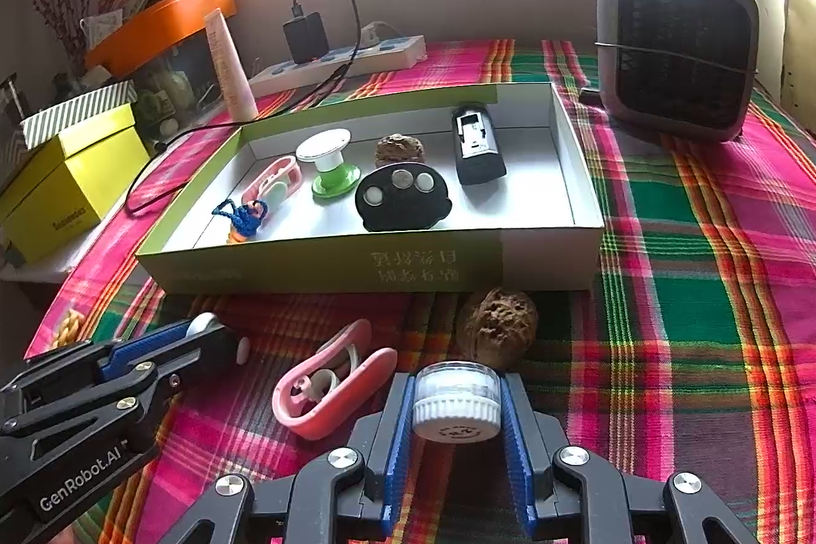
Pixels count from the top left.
Give an estimate of the distance between the white ribbed lid at (457, 395) and the walnut at (498, 320).
Answer: Approximately 30 millimeters.
Find the distance between the white ribbed lid at (457, 395) and the camera.
Answer: I'd estimate 105 millimeters.
the white ribbed lid at (457, 395) how wide
Answer: Roughly 25 millimeters.
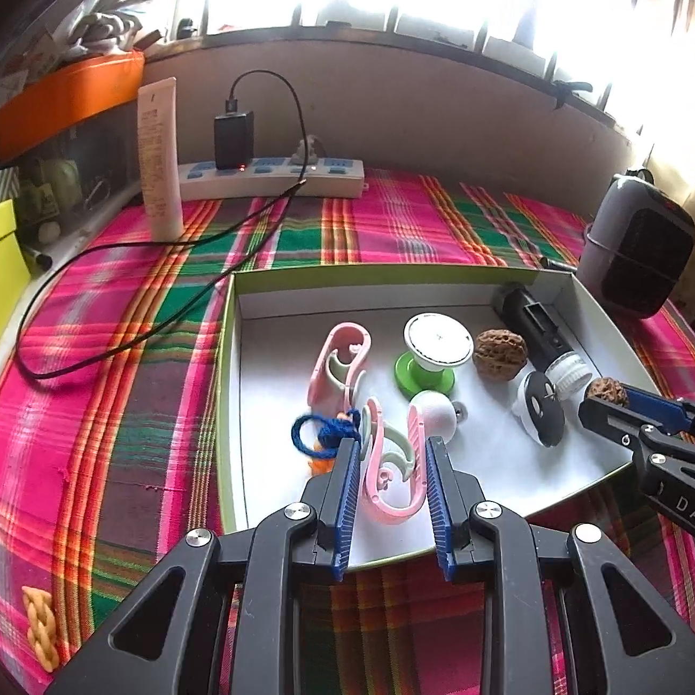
Give an estimate of the distance between the pink clip at (347, 339) and the power strip at (264, 177).
Answer: Approximately 247 millimeters.
Find the distance between the pink clip at (347, 339) and the camera.
Answer: I'd estimate 166 millimeters.
the pink clip at (347, 339) how wide
Answer: Roughly 22 millimeters.
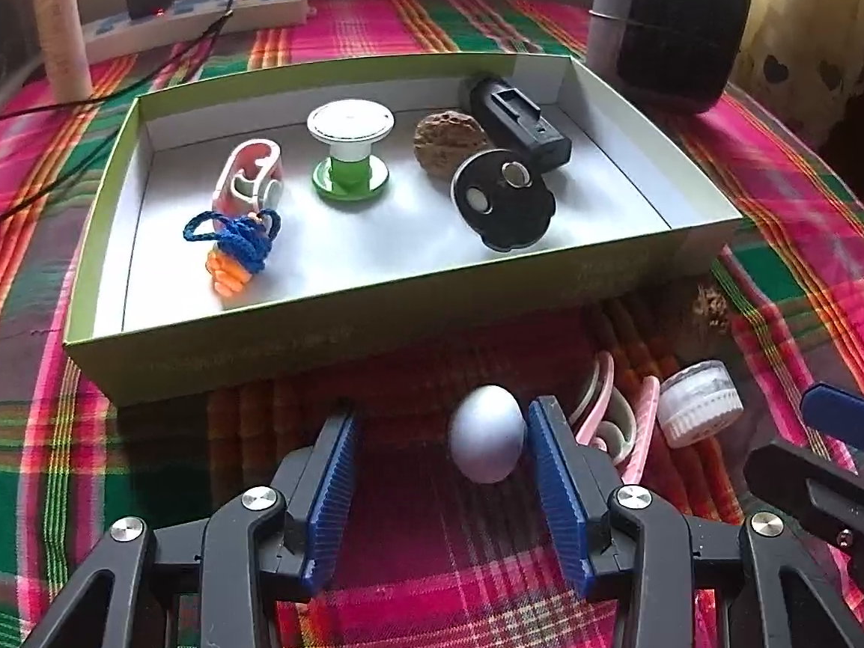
Give an estimate of the distance between the green cardboard box at (143, 280) and the pale blue egg-shaped ball at (488, 426).
Answer: Approximately 134 millimeters.
Find the distance between the green cardboard box at (143, 280) and the camera.
Answer: I'd estimate 147 millimeters.
the pale blue egg-shaped ball at (488, 426) how wide
Answer: Roughly 20 millimeters.
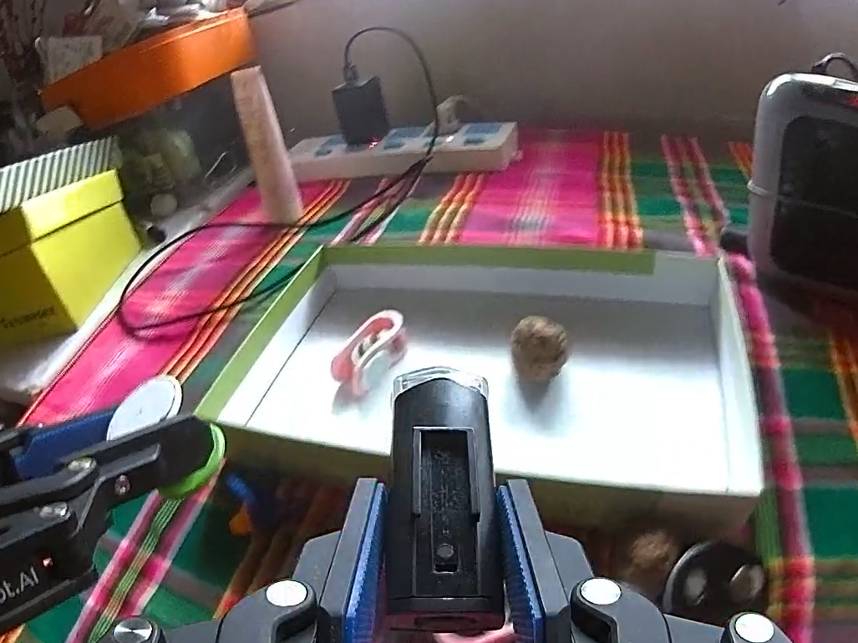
Give an estimate of the distance between the pink clip at (377, 346) and the brown walnut-like ball at (539, 342).
Answer: Approximately 83 millimeters.
Find the distance between the brown walnut-like ball at (539, 342) and the camera.
Answer: I'd estimate 235 millimeters.
the brown walnut-like ball at (539, 342) how wide
Answer: Roughly 27 millimeters.
